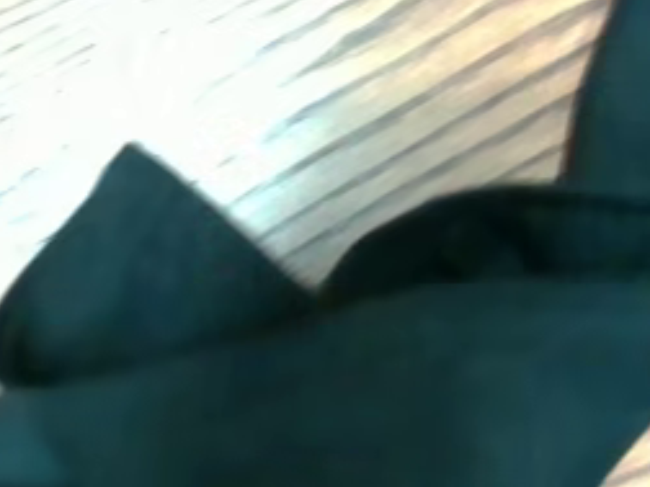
<question>Pixel column 591, row 197: less than 13 centimeters from camera?</question>
<answer>No</answer>
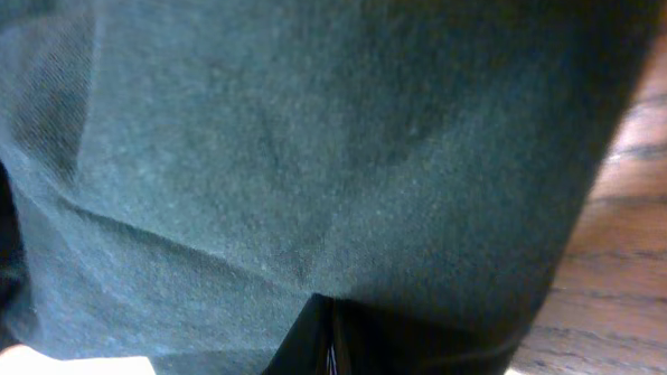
<question>Pixel column 150, row 53: less than 4 centimeters from camera?</question>
<answer>No</answer>
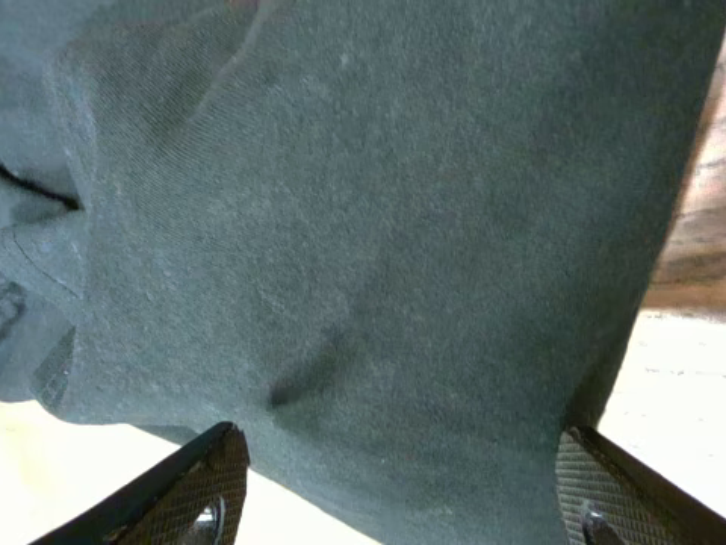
<question>Pixel column 528, row 23: less than 7 centimeters from camera?</question>
<answer>No</answer>
